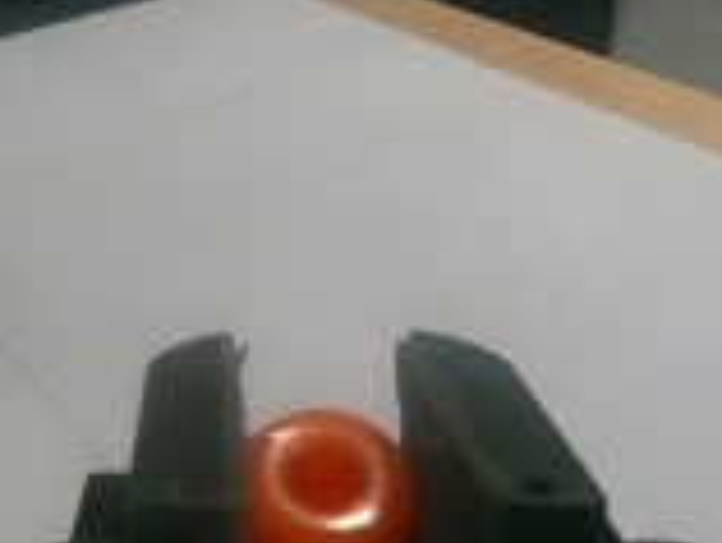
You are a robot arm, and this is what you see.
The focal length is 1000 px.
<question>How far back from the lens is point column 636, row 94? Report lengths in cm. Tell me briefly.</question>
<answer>Point column 636, row 94 lies at roughly 53.1cm from the camera.</answer>
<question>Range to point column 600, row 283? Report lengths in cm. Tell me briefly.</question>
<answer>Along the camera's viewing axis, point column 600, row 283 is 35.5cm out.</answer>
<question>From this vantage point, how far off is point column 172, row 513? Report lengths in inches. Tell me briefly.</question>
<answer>In this image, the depth of point column 172, row 513 is roughly 2.9in.</answer>
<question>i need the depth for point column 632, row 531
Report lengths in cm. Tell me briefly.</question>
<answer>Point column 632, row 531 has a depth from the camera of 25.7cm.</answer>
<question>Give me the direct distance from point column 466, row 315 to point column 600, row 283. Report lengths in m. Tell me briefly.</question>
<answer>The real-world distance between point column 466, row 315 and point column 600, row 283 is approximately 0.051m.</answer>
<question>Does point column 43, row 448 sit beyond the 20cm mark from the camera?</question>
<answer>yes</answer>
